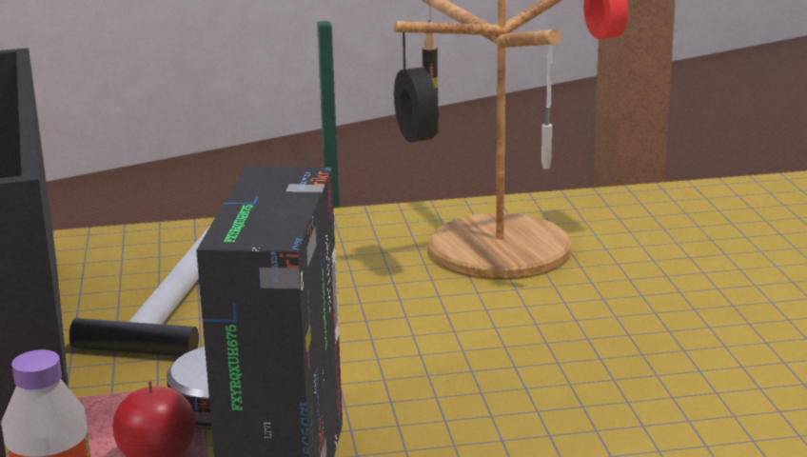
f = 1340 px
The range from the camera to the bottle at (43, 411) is 86.5 cm.
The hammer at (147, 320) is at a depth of 118.1 cm.
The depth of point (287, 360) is 86.3 cm.
